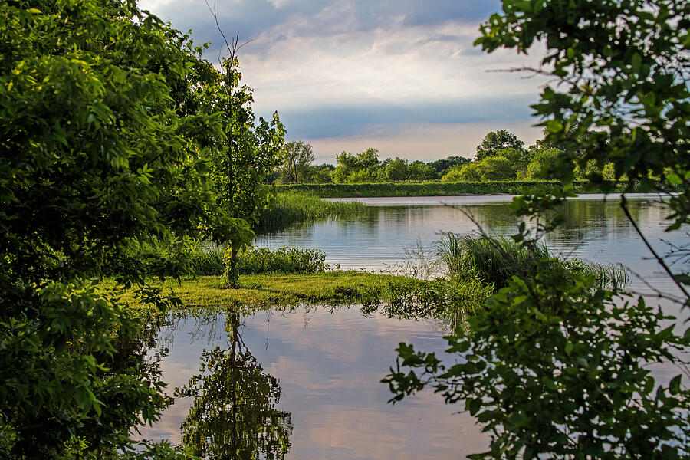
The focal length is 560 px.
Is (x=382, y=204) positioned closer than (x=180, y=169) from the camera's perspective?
No

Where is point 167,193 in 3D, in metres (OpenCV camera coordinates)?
(-1.22, -0.25, 3.85)

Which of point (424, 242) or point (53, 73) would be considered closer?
point (53, 73)

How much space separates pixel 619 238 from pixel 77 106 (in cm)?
2043

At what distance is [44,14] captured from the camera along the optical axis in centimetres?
348

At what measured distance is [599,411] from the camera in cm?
193

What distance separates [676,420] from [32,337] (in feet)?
9.73

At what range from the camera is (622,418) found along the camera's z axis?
193cm

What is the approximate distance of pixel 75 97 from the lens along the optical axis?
7.85 ft

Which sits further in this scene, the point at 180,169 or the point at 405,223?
the point at 405,223

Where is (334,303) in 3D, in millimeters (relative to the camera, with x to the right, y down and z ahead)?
(-189, 1339, 10219)

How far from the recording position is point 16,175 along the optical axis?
2.66 metres

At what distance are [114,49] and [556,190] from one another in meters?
3.27

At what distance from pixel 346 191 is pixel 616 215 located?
3682 cm

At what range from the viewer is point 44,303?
312cm

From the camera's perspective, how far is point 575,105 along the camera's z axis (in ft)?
5.76

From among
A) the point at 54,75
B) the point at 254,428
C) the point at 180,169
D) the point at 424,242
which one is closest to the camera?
the point at 54,75

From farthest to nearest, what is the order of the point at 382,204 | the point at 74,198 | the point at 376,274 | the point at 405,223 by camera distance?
the point at 382,204 → the point at 405,223 → the point at 376,274 → the point at 74,198

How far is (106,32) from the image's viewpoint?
13.2ft

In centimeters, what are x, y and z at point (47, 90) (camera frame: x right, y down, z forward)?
(-130, -61, 243)

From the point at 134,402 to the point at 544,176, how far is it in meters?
2.99

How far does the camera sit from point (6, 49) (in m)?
2.80

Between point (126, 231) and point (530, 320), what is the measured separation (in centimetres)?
220
